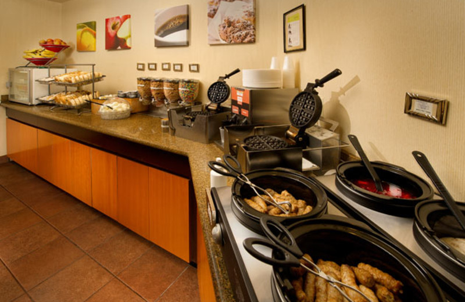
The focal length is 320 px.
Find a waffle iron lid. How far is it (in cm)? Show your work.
Position in the image: (308, 103)
Edges: (293, 126), (336, 68)
Apparent span = √((336 − 293)² + (126 − 68)²) = 72 px
True span ≈ 29.3 cm
Distance = focal length × true span ÷ apparent span = 320 × 29.3 ÷ 72 = 130.2 cm
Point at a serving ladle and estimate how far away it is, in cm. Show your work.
Position in the image: (366, 161)
Edges: (350, 134), (382, 190)
Apparent span = √((382 − 350)² + (190 − 134)²) = 64 px
True span ≈ 20.1 cm
Distance = focal length × true span ÷ apparent span = 320 × 20.1 ÷ 64 = 100.5 cm
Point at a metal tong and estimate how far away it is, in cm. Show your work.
Position in the image: (244, 179)
Edges: (212, 160), (289, 211)
Apparent span = √((289 − 212)² + (211 − 160)²) = 92 px
True span ≈ 26.8 cm
Distance = focal length × true span ÷ apparent span = 320 × 26.8 ÷ 92 = 93.2 cm
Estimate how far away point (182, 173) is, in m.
1.707
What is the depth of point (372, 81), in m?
1.199
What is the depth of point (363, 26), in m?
1.232
